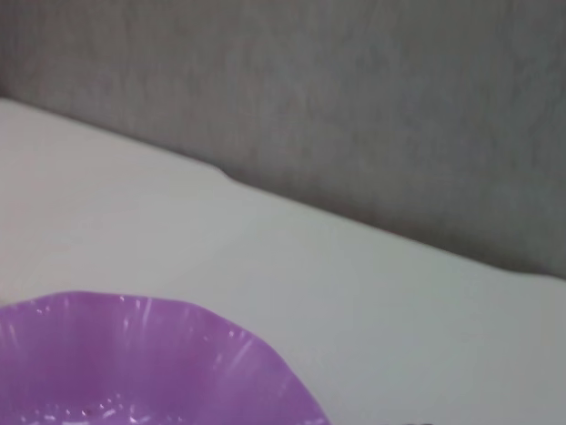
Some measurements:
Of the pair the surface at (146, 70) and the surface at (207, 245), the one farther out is the surface at (146, 70).
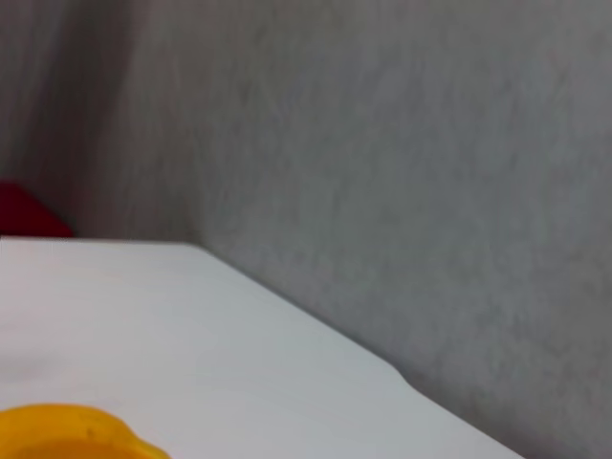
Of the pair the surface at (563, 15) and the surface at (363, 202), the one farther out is the surface at (363, 202).
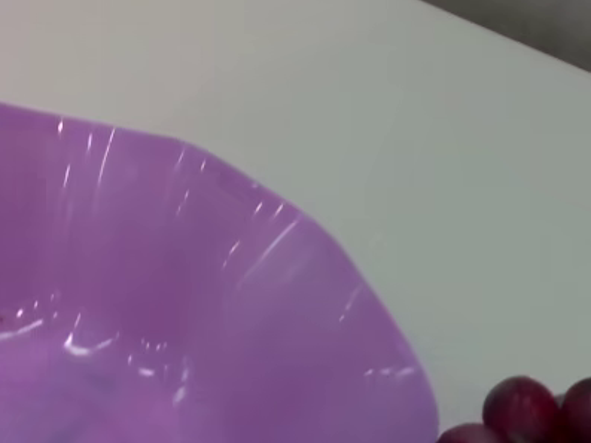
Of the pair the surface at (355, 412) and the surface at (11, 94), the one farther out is the surface at (11, 94).
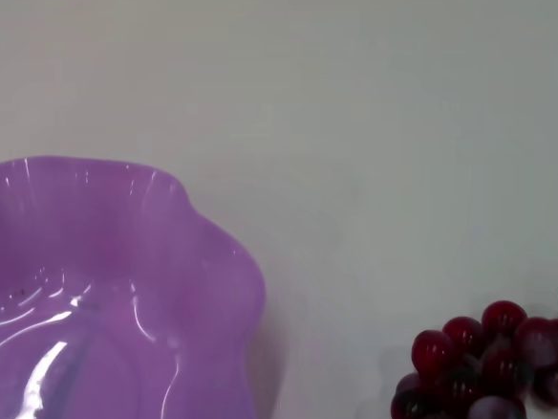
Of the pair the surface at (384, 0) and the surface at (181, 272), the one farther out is the surface at (384, 0).
